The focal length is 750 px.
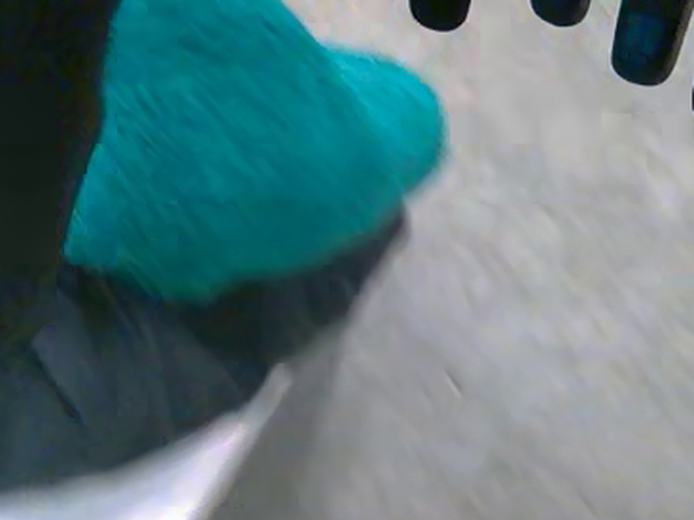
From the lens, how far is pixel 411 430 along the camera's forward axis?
66.7 centimetres

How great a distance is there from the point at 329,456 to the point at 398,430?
0.07m

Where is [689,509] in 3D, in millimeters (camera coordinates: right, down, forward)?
(307, 224, 635)

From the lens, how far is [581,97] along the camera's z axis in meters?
0.56

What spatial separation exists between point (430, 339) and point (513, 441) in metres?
0.12

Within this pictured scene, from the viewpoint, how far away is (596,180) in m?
0.58

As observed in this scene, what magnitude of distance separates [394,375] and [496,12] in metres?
0.31

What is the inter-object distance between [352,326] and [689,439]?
0.31m

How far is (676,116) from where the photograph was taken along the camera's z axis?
0.56m

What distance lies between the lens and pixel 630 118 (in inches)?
22.11

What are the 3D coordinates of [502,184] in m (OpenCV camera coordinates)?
(0.125, -0.061, 0.594)

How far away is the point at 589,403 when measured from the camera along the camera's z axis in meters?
0.63

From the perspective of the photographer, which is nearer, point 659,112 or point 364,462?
point 659,112

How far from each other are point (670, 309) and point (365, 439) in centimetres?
29.1

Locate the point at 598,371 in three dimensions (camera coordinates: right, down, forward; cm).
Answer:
(21.5, 9.6, 61.9)

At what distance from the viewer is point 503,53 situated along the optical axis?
0.57 m

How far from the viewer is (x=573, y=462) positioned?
64.4 centimetres

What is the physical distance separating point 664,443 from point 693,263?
163 millimetres

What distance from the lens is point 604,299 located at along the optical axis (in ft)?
1.98
